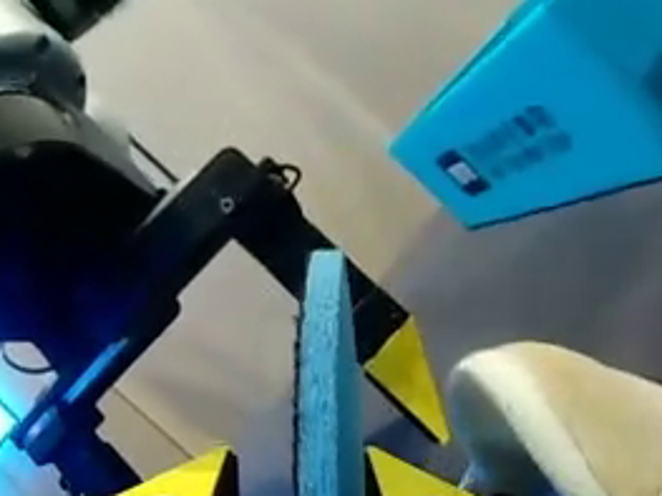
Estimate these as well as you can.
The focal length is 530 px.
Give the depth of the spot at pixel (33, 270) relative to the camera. That's 128 mm.
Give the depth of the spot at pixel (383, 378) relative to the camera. That's 148 mm.
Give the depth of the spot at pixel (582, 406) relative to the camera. That's 76 mm.
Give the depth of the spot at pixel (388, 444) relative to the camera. That's 375 mm.
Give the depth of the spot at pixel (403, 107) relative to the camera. That's 1834 mm.
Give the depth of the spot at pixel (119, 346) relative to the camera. That's 162 mm.
